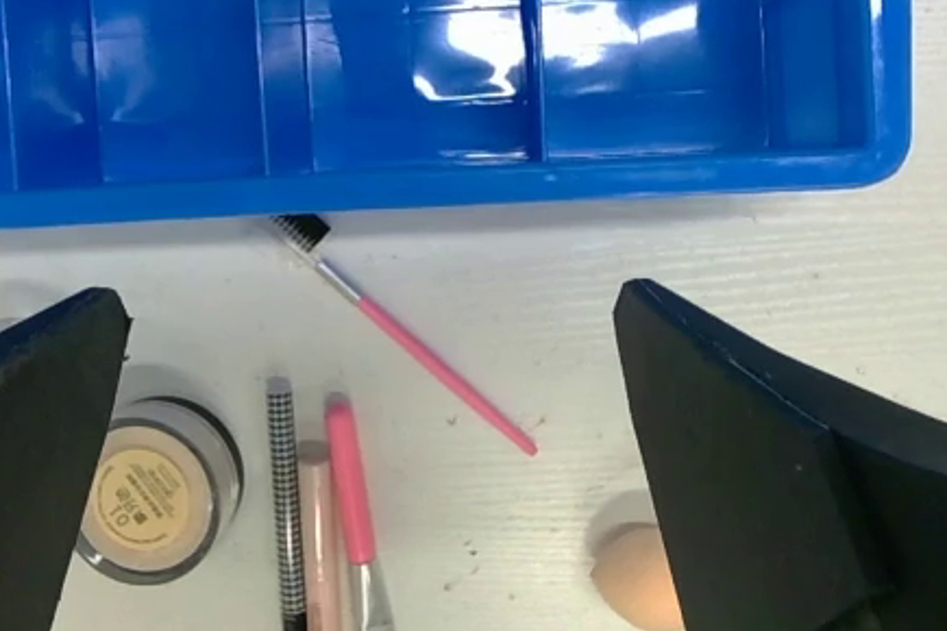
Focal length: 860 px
the depth at the peach sponge?
0.286 m
How far is the blue tray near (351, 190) beyond where the jaws currently end, along the gripper axis?
0.067 m
How far would the fingers have to move in a straight line to touch the thin pink brush?
0.169 m
how far left or right do the fingers have to go to be in line with the blue tray
left by 0.007 m
